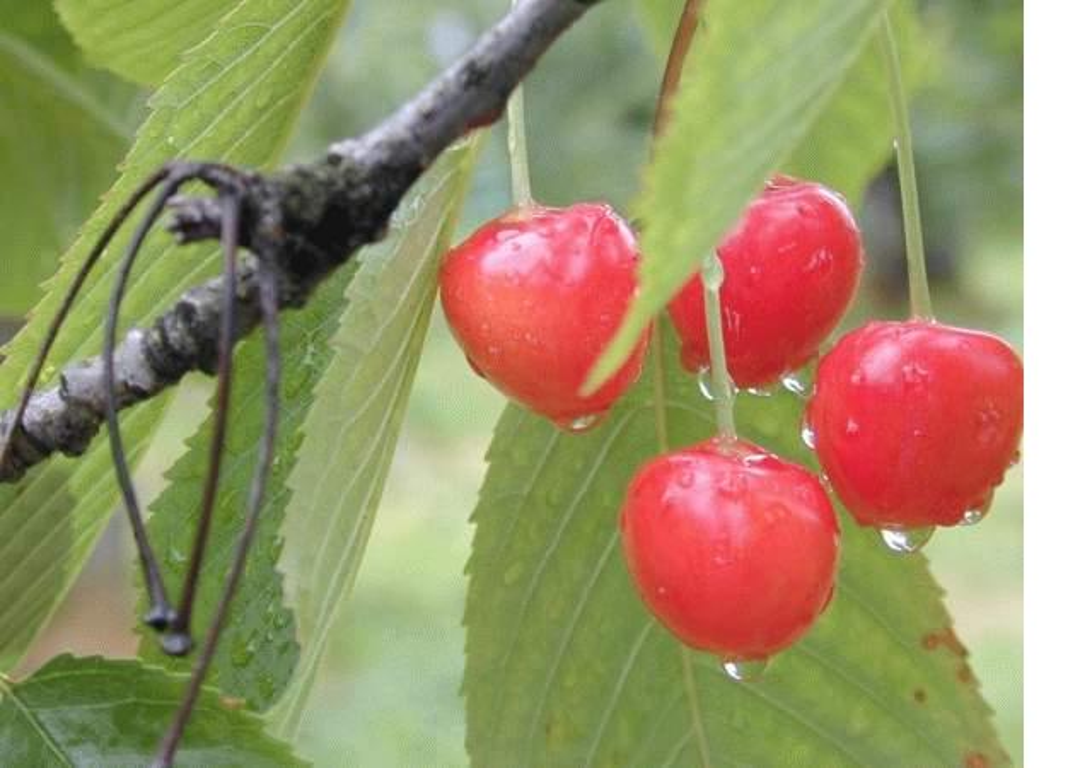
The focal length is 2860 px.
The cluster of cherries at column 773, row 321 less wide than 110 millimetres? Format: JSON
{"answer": true}
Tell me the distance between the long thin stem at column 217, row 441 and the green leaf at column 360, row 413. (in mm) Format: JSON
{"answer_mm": 62}
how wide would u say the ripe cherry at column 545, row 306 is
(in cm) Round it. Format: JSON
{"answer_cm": 2}
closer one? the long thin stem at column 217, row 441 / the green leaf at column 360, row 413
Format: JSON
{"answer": "long thin stem"}
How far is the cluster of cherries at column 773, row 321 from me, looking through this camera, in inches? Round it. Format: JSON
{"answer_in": 11}
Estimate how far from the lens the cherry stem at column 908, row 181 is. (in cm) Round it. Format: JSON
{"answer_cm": 30}
